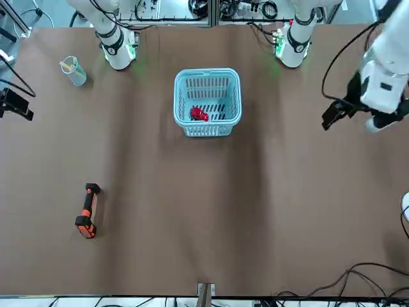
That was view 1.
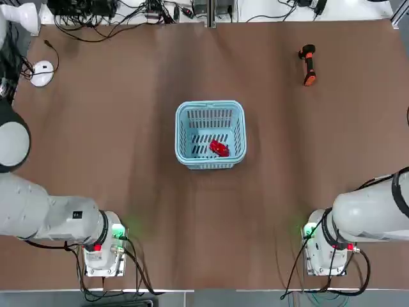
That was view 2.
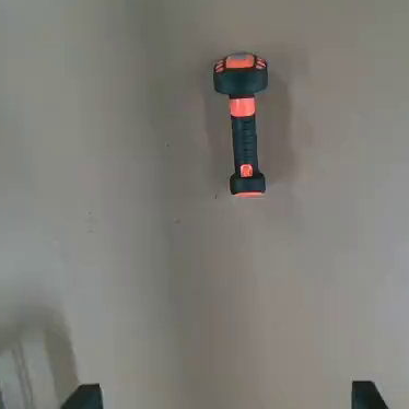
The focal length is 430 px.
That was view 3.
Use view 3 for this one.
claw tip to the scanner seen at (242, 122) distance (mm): 432
